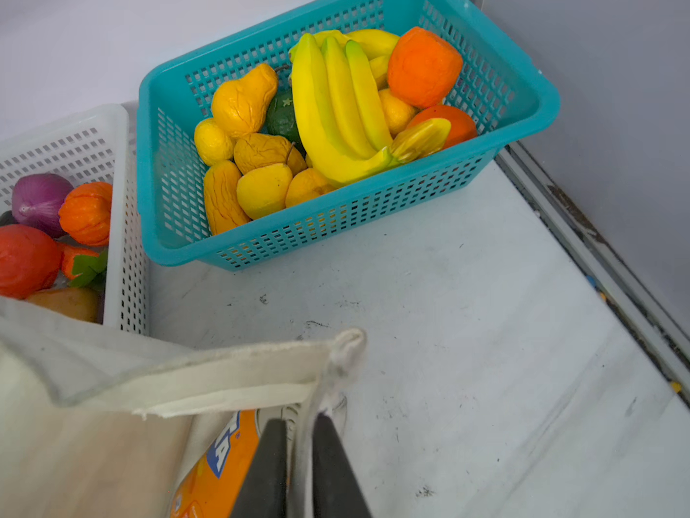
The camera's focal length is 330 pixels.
### From this vantage point, how far off is the spot at pixel (132, 134) in cm? Reply in plain English.
About 37.8 cm.

### the camera and the spot at pixel (283, 236) less than 50 cm apart?
yes

### The spot at pixel (282, 74) and the spot at pixel (91, 243): which one is nearer to the camera? Reply in plain English.
The spot at pixel (91, 243) is closest.

### How far from the camera would you say the spot at pixel (40, 37) is in cm? Reply in plain English.
It's 28.3 cm away.

